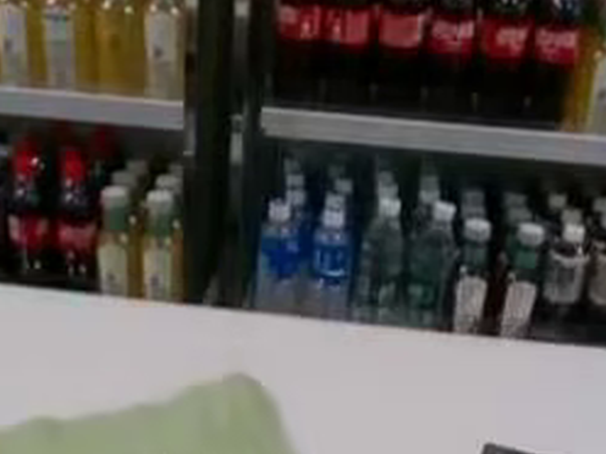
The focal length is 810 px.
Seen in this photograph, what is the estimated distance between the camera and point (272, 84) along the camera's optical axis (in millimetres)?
1147

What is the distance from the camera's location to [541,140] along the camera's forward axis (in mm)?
1125

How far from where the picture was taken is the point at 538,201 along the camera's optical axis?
4.317 ft

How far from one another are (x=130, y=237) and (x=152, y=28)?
31.3cm

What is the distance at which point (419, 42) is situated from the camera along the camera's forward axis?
1.124 m

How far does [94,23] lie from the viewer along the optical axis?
1157 mm

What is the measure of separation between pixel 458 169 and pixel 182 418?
1.061 metres

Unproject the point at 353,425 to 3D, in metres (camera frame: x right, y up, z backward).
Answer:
(0.025, -0.098, -0.392)

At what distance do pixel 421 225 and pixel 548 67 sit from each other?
0.280 m

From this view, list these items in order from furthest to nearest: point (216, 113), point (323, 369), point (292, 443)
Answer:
1. point (216, 113)
2. point (323, 369)
3. point (292, 443)

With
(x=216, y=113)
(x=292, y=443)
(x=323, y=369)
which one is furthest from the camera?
(x=216, y=113)

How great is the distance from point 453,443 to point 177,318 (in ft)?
0.580

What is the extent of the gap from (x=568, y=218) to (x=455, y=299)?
21.2 centimetres

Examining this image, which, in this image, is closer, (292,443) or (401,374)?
(292,443)

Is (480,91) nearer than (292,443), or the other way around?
(292,443)

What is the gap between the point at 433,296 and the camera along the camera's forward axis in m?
1.234

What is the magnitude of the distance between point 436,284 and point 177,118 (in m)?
0.452

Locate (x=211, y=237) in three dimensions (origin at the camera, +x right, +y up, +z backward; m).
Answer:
(-0.131, -0.018, -1.167)

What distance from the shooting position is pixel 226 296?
125.0cm

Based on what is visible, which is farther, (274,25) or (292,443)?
(274,25)

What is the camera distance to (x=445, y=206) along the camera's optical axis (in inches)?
47.20

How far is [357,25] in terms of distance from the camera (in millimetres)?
1121

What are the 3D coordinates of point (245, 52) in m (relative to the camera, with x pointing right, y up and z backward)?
(-0.072, 0.217, -1.044)
